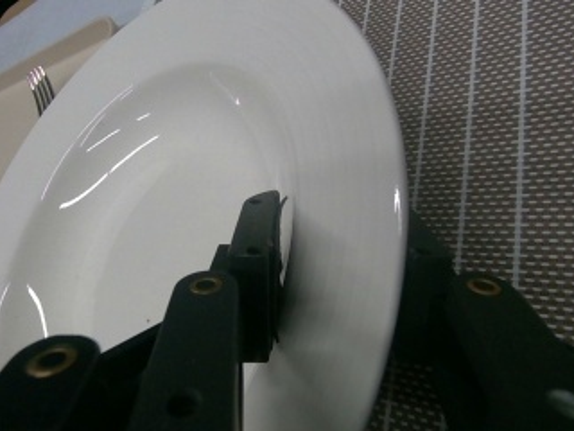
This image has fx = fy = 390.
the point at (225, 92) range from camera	0.136 meters
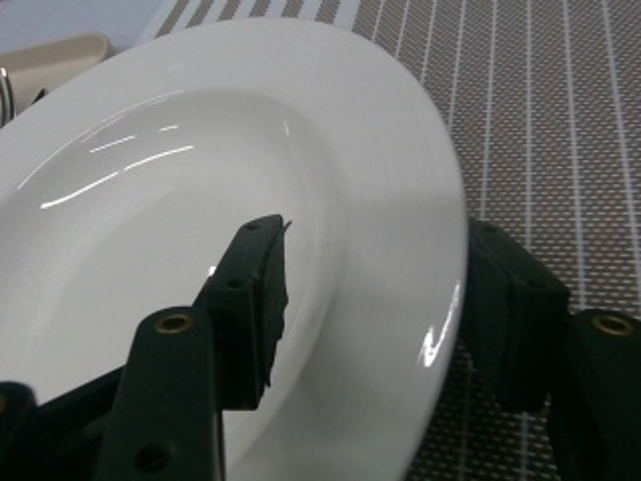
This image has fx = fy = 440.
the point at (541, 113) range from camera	0.144 meters
